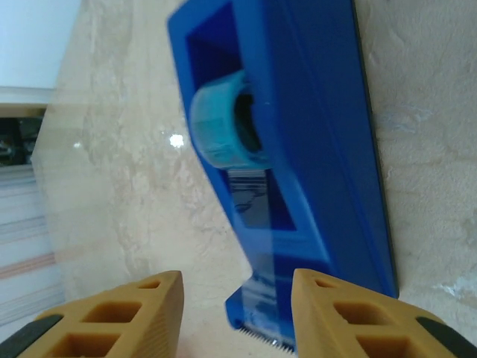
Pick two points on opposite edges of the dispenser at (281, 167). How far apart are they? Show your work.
Real size ≈ 7.6 cm
Opposite edges: (210, 181), (375, 151)
Size in the image = √((375 - 210)² + (181 - 151)²) = 168 px
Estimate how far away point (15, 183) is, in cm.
78.8
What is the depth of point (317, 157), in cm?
10.6
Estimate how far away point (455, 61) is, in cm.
11.3
